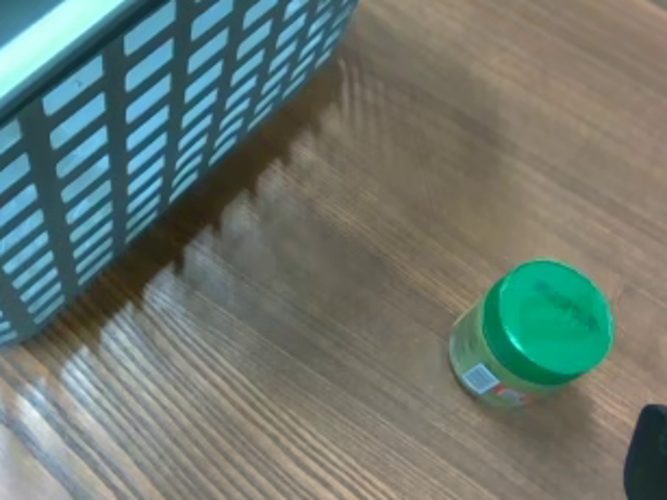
**depth of the spot at (500, 35)
(Unit: cm)**
59.8

**quick q: the spot at (644, 68) farther from cam than the spot at (24, 409)?**
yep

**Going by depth from the camera, is the spot at (313, 79) the nearer one relative to the spot at (277, 1)?**
nope

**Give me the range from the camera to the spot at (127, 303). (Unit: cm)**
43.7

**How much distance separates the camera from the spot at (74, 7) (cm)?**
18.6

